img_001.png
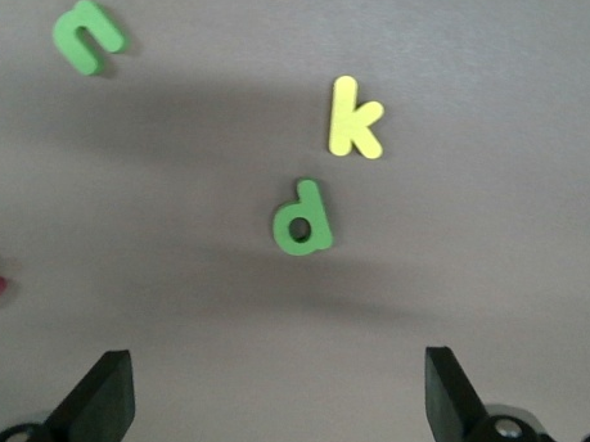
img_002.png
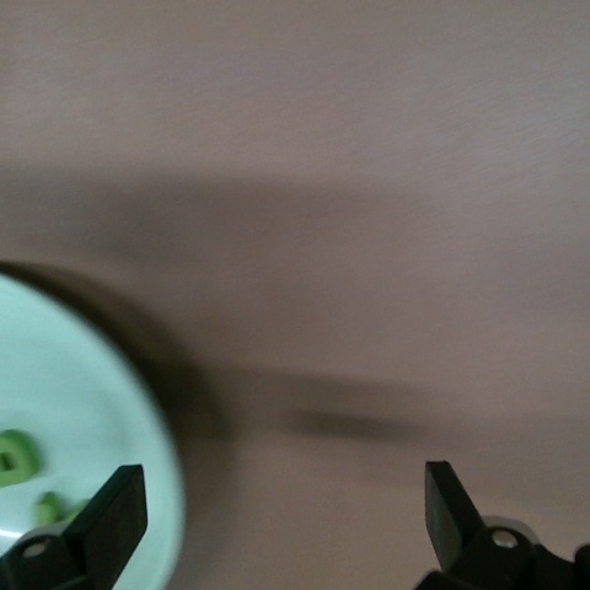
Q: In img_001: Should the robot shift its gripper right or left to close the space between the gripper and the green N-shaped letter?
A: left
